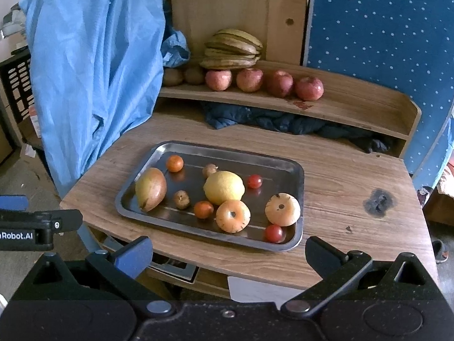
If the arm must grab whichever item is horizontally nearer the right edge of the image, which does it take, the blue dotted panel located at (384, 42) or the mango located at (151, 189)? The blue dotted panel
If the image is covered over from the bottom upward, is the mango located at (151, 189) hidden before the blue dotted panel located at (384, 42)? Yes
If I poke the left side of the blue dotted panel located at (384, 42), as seen in the image, does it move closer to the mango located at (151, 189)? No
